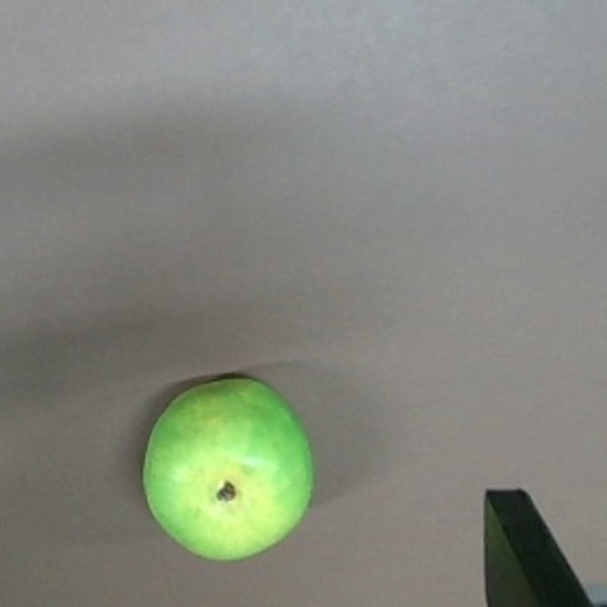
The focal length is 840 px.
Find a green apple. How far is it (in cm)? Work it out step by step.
Pixel: (228, 460)
Endpoints: (188, 391), (266, 547)
Size in pixels = √((266 - 188)² + (547 - 391)²) = 174 px
True size ≈ 7.8 cm
Distance = focal length × true size / size in pixels = 840 × 7.8 / 174 = 37.7 cm
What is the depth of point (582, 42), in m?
0.41
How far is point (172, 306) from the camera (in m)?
0.42
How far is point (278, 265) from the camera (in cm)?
42.4
